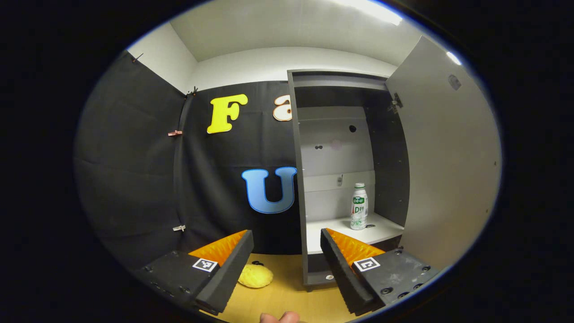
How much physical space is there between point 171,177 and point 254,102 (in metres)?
0.814

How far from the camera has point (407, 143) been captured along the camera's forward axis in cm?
34.1

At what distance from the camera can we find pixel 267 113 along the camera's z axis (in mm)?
873

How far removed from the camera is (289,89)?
0.385 meters

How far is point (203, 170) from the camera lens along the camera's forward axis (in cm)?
80.2

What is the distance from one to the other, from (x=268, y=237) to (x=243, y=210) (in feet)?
0.820

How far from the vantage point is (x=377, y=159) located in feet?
1.916

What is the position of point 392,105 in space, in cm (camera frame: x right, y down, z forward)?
(39.1, -24.3, 38.2)

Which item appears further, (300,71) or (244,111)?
(244,111)

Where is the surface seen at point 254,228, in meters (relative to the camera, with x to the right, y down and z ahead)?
(-0.199, 0.448, 0.771)

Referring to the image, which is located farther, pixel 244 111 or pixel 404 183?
pixel 244 111

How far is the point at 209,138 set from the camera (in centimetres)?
83.3

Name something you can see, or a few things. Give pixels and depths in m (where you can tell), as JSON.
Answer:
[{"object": "grey cabinet", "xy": [302, 179], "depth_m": 0.350}, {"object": "white bottle", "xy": [358, 206], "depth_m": 0.466}, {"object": "wooden table", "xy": [287, 291]}, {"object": "white shelf", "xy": [315, 234], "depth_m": 0.472}]

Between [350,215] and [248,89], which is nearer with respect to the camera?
[350,215]

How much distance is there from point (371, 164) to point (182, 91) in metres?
1.542

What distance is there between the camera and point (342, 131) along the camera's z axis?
656 millimetres

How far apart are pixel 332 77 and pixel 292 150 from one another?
20.17 inches

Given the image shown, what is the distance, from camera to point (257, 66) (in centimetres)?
98.7
